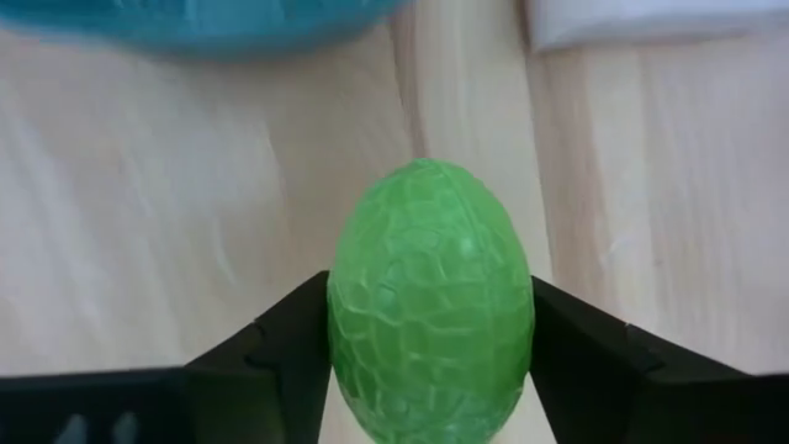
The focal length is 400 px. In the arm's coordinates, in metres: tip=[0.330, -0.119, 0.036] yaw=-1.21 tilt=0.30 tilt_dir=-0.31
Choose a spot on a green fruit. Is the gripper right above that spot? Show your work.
Green fruit: pixel (432, 304)
Where the gripper would land: (434, 295)
Offset right in the image ~ -0.009 m
Offset up in the image ~ 0.009 m (as if seen from straight overhead; perspective puts the point's pixel below the landing spot)
Image right, in the arm's axes = (cos(yaw), sin(yaw)) = (cos(-1.21), sin(-1.21)) = (0.353, -0.936)
Image up, in the arm's axes = (-sin(yaw), cos(yaw)) = (0.936, 0.353)
Move = offset right * image right + offset up * image up = -0.009 * (0.353, -0.936) + 0.009 * (0.936, 0.353) = (0.005, 0.012) m
Target = tip + move = (0.330, -0.119) + (0.005, 0.012) = (0.335, -0.107) m
Length of the move = sqrt(0.005**2 + 0.012**2) = 0.013 m
Lined up (within 0.02 m)? 0.013 < 0.02, so yes
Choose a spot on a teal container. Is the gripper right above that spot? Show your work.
Teal container: pixel (201, 26)
Where the gripper would land: (434, 295)
Offset right in the image ~ -0.063 m
Offset up in the image ~ 0.078 m
Image right, in the arm's axes = (cos(yaw), sin(yaw)) = (cos(-1.21), sin(-1.21)) = (0.353, -0.936)
Image up, in the arm's axes = (-sin(yaw), cos(yaw)) = (0.936, 0.353)
Move = offset right * image right + offset up * image up = -0.063 * (0.353, -0.936) + 0.078 * (0.936, 0.353) = (0.051, 0.087) m
Target = tip + move = (0.330, -0.119) + (0.051, 0.087) = (0.381, -0.032) m
Length of the move = sqrt(0.051**2 + 0.087**2) = 0.101 m
Lined up (within 0.02 m)? 0.101 >= 0.02, so no
